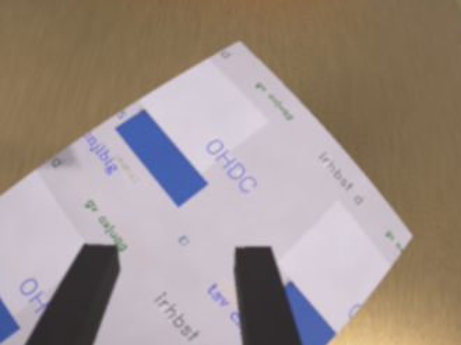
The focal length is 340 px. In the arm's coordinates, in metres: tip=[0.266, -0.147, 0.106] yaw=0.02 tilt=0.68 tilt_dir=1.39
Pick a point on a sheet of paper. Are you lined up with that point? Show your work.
Sheet of paper: pixel (175, 243)
Spot straight below the gripper: (164, 271)
Error right in the image ≈ 0.006 m
Error up in the image ≈ 0.017 m
Image right, in the arm's axes = (cos(yaw), sin(yaw)) = (cos(0.02), sin(0.02)) = (1.000, 0.020)
Image up, in the arm's axes = (-sin(yaw), cos(yaw)) = (-0.020, 1.000)
Move = error right × image right + error up × image up = 0.006 × (1.000, 0.020) + 0.017 × (-0.020, 1.000) = (0.006, 0.017) m
Goal = tip + move = (0.266, -0.147) + (0.006, 0.017) = (0.272, -0.130) m
Length of the move = √(0.006² + 0.017²) = 0.018 m
Lined up (within 0.02 m)? 0.018 < 0.02, so yes
